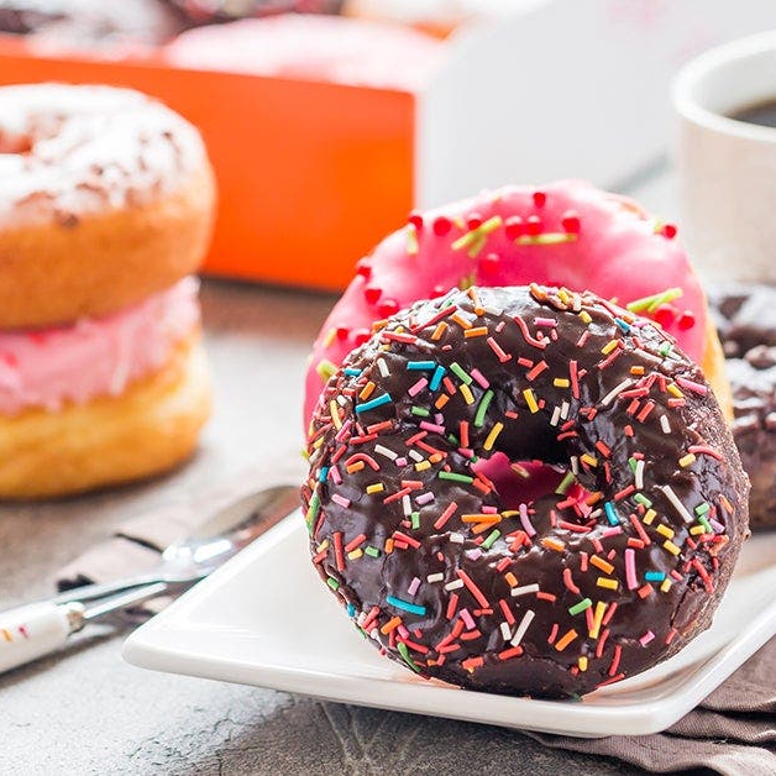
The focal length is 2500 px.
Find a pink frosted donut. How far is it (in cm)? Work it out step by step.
Position in the image: (528, 256)
Edge pixels: (356, 273), (687, 261)
Size in pixels = √((687 − 356)² + (273 − 261)²) = 331 px
Actual size ≈ 6.9 cm
Distance = focal length × actual size ÷ size in pixels = 2500 × 6.9 ÷ 331 = 52.1 cm
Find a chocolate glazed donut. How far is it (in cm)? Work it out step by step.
Position in the image: (522, 489)
Edge pixels: (313, 433), (739, 548)
Size in pixels = √((739 − 313)² + (548 − 433)²) = 441 px
Actual size ≈ 8.2 cm
Distance = focal length × actual size ÷ size in pixels = 2500 × 8.2 ÷ 441 = 46.5 cm
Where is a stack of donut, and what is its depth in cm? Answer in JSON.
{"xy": [15, 289], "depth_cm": 56.4}
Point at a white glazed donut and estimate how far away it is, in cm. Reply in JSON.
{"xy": [15, 206], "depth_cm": 56.0}
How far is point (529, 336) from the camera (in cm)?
46.3
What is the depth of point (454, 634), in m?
0.456
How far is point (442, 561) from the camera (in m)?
0.457
